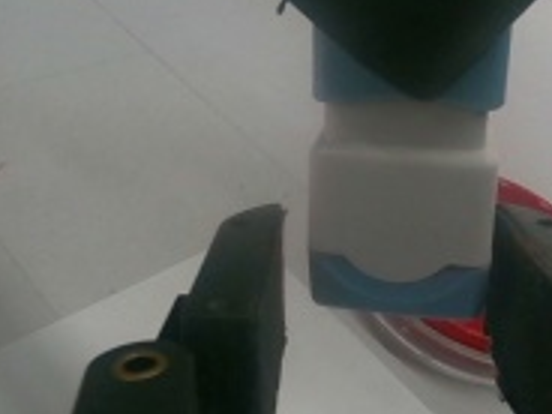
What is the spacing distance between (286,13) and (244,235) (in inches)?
9.28

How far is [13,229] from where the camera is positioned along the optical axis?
7.51 inches

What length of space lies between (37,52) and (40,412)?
150 mm

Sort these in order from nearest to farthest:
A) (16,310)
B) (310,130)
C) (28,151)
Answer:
(16,310) < (28,151) < (310,130)

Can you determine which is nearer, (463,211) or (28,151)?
(463,211)

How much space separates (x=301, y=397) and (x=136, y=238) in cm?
6.8

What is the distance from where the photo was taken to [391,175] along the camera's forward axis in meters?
0.089

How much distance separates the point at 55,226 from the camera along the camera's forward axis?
7.63 inches

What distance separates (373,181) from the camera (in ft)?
0.294

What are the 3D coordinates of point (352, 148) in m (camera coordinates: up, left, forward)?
(0.008, -0.011, 0.089)

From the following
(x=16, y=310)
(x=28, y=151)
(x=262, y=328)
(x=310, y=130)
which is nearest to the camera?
(x=262, y=328)

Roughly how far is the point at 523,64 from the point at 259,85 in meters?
0.143

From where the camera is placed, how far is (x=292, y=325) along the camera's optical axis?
181 millimetres

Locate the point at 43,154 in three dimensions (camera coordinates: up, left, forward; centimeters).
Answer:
(1.7, 7.3, 21.5)

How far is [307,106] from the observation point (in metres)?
0.260

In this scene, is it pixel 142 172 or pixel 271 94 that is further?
pixel 271 94

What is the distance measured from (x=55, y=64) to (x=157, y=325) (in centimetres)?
12.4

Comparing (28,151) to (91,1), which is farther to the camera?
(91,1)

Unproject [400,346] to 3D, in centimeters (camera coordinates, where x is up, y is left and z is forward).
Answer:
(-4.0, -3.6, 18.2)

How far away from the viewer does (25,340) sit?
166 mm

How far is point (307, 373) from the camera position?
171mm

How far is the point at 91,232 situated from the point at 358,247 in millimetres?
120

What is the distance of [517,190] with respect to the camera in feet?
0.715
